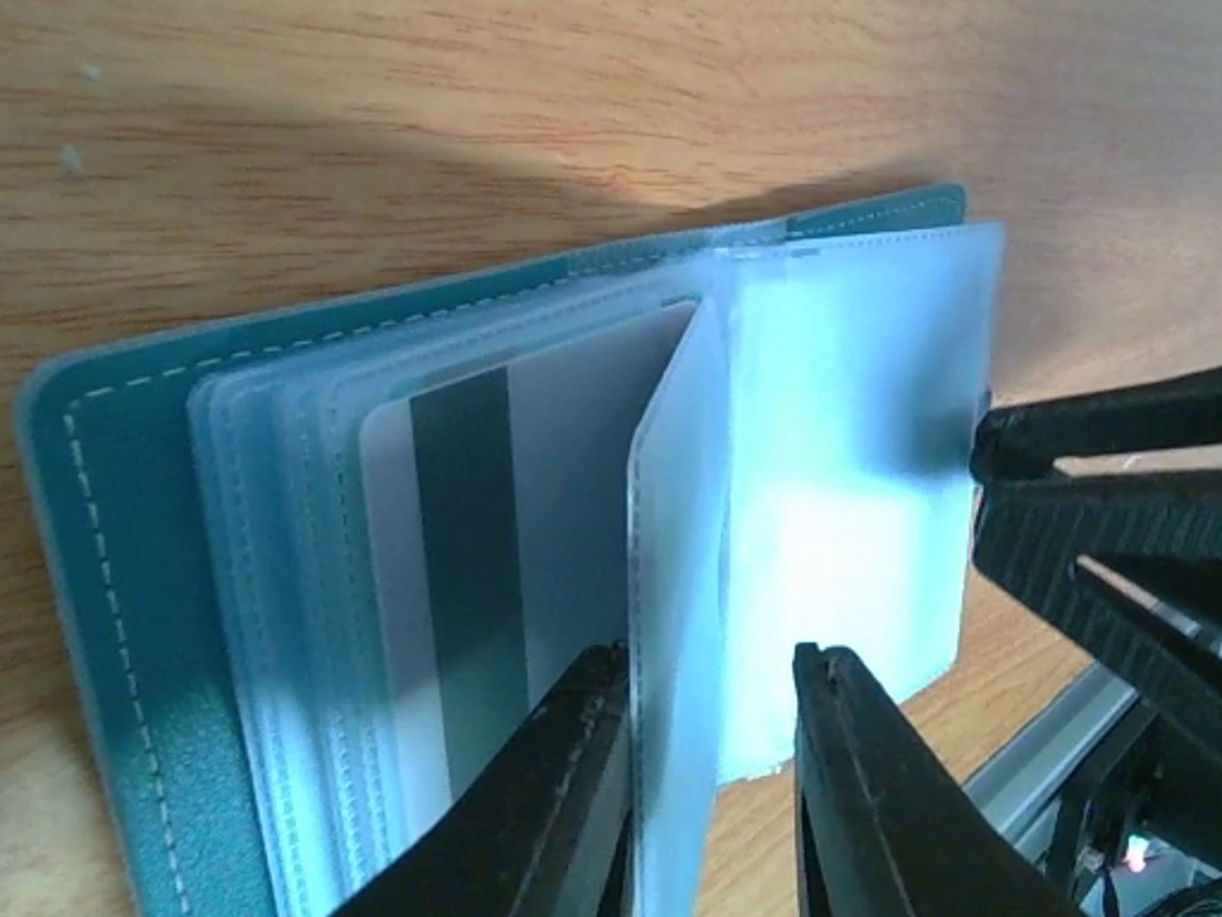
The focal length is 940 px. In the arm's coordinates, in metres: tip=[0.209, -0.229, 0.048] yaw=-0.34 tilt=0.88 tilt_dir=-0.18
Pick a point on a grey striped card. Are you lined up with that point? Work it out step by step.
Grey striped card: pixel (471, 564)
Spot straight below the gripper: (527, 587)
Gap right in the image ~ -0.007 m
Gap up in the image ~ 0.006 m
Image right, in the arm's axes = (cos(yaw), sin(yaw)) = (cos(-0.34), sin(-0.34)) = (0.943, -0.333)
Image up, in the arm's axes = (-sin(yaw), cos(yaw)) = (0.333, 0.943)
Move = gap right * image right + gap up * image up = -0.007 * (0.943, -0.333) + 0.006 * (0.333, 0.943) = (-0.005, 0.008) m
Target = tip + move = (0.209, -0.229) + (-0.005, 0.008) = (0.204, -0.221) m
Length of the move = sqrt((-0.005)**2 + 0.008**2) = 0.009 m
Lined up (within 0.02 m)? 0.009 < 0.02, so yes
